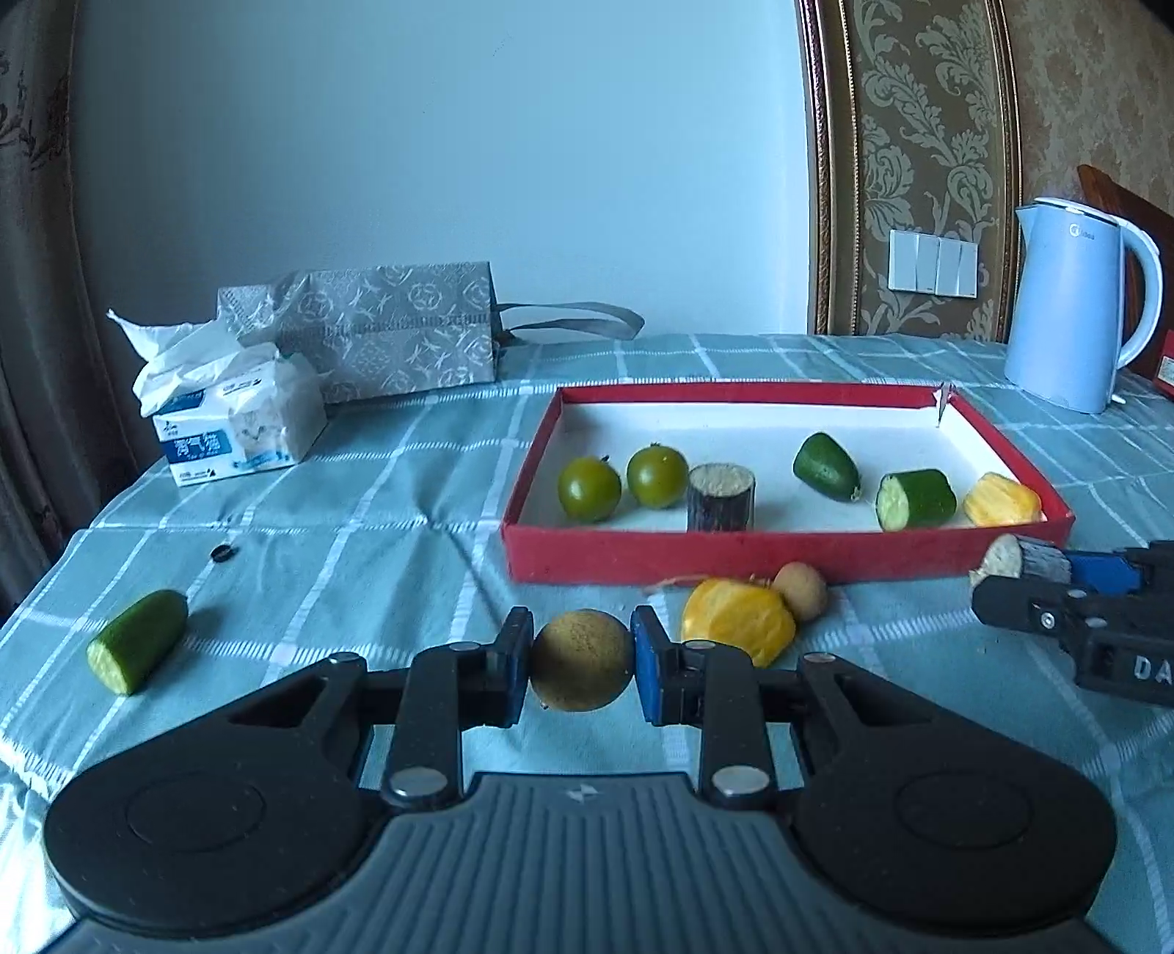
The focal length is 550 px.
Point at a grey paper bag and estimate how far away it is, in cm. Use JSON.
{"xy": [389, 330], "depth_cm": 48.7}
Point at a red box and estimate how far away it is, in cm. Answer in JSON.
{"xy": [735, 561], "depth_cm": 23.5}
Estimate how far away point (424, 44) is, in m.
0.56
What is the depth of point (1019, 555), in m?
0.16
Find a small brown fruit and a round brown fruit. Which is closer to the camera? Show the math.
Small brown fruit: at (801, 589), depth: about 21.6 cm
Round brown fruit: at (581, 660), depth: about 12.2 cm
Depths: 12.2 < 21.6
Answer: round brown fruit
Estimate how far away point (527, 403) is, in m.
0.46
